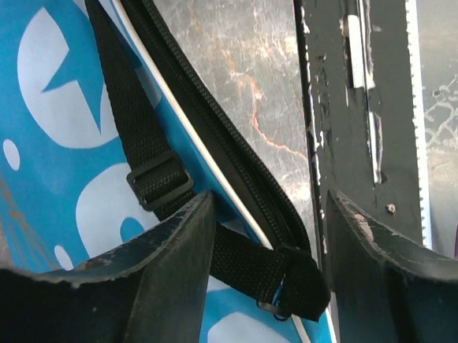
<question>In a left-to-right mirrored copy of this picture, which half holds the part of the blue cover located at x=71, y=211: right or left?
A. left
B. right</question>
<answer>B</answer>
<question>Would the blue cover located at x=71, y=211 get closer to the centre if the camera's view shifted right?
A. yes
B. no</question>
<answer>B</answer>
